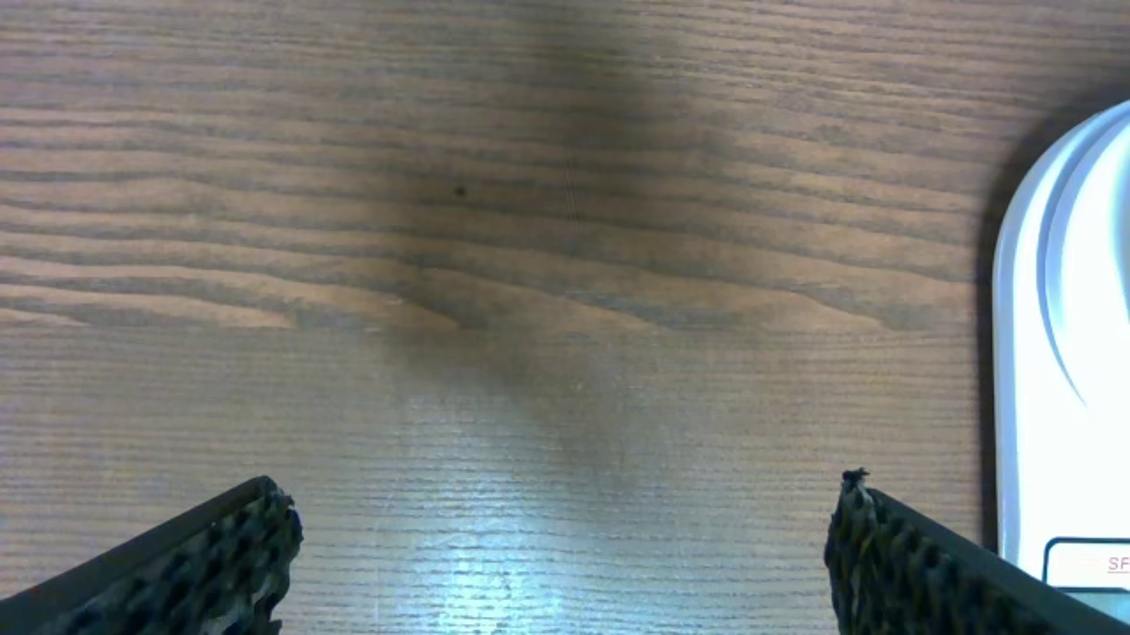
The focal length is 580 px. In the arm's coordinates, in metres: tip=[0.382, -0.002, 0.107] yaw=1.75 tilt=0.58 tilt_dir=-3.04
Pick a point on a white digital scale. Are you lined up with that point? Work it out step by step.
White digital scale: pixel (1062, 276)
Where the gripper would land: (548, 447)
Gap right in the picture ~ 0.172 m
Gap up in the picture ~ 0.060 m
Picture right, in the arm's axes = (cos(yaw), sin(yaw)) = (cos(1.75), sin(1.75)) = (-0.178, 0.984)
Picture up, in the arm's axes = (-sin(yaw), cos(yaw)) = (-0.984, -0.178)
Move = gap right * picture right + gap up * picture up = 0.172 * (-0.178, 0.984) + 0.060 * (-0.984, -0.178) = (-0.090, 0.159) m
Goal = tip + move = (0.382, -0.002) + (-0.090, 0.159) = (0.292, 0.157) m
Length of the move = sqrt((-0.090)**2 + 0.159**2) = 0.183 m
Lined up (within 0.02 m)? 0.183 >= 0.02, so no
